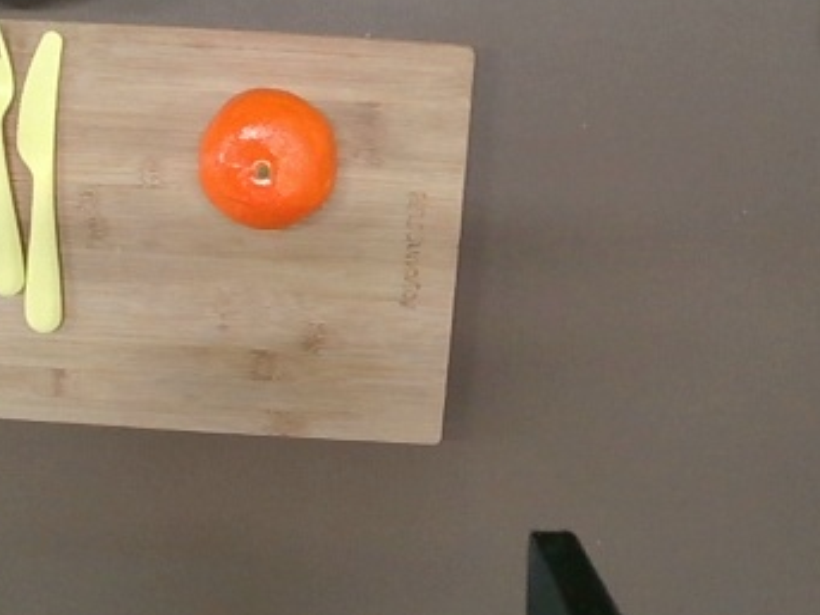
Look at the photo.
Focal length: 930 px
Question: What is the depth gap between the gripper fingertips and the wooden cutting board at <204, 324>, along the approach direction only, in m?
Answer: 0.382

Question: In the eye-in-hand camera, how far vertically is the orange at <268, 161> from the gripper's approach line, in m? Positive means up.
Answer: 0.056

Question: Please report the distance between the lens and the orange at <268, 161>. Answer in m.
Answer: 0.468

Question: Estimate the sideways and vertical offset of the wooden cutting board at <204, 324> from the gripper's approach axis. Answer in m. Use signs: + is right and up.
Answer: (-0.056, -0.044)

